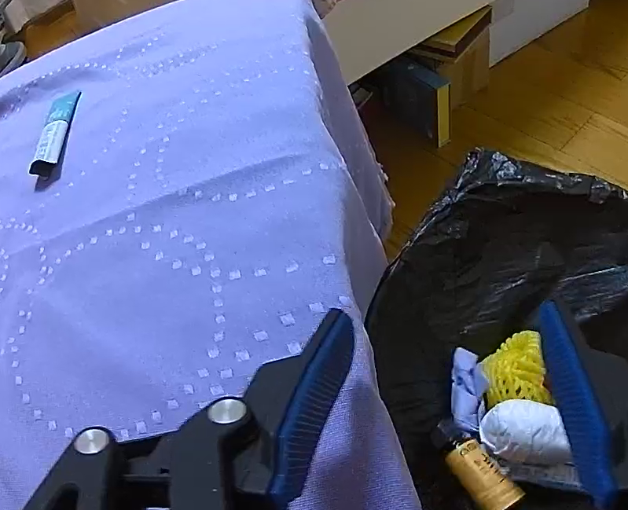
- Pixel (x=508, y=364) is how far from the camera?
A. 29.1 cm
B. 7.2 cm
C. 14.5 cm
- A.
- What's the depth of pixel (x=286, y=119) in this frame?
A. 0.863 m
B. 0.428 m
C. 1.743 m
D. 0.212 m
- D.
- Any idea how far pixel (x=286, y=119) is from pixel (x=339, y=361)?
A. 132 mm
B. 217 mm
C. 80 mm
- A.
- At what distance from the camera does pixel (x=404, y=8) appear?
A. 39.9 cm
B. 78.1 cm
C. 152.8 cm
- B.
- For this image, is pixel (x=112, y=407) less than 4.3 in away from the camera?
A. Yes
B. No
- B.
